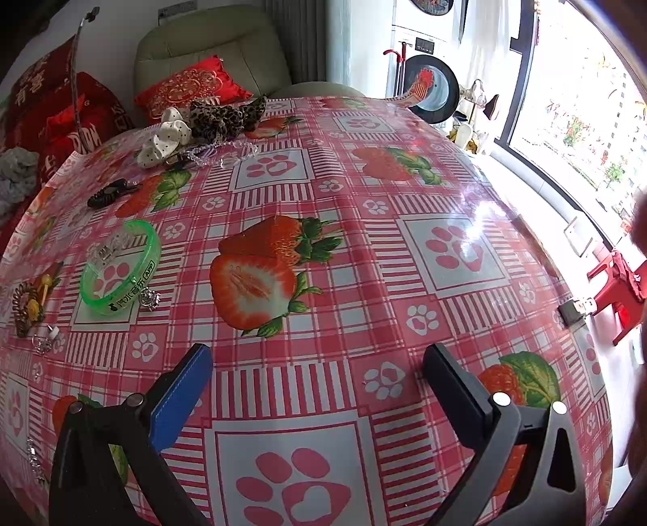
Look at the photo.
1. What's the distance to the spot at (199, 269) from the camera position?
a) 14.5 centimeters
b) 52.1 centimeters
c) 7.7 centimeters
d) 27.5 centimeters
a) 14.5 centimeters
2. depth of the spot at (241, 69) relative to the spot at (223, 322), how much more
a) 106.5 centimeters
b) 65.7 centimeters
b) 65.7 centimeters
3. What depth would a depth sensor at the camera report for the spot at (356, 141)?
a) 25.9 centimeters
b) 5.4 centimeters
c) 11.9 centimeters
a) 25.9 centimeters
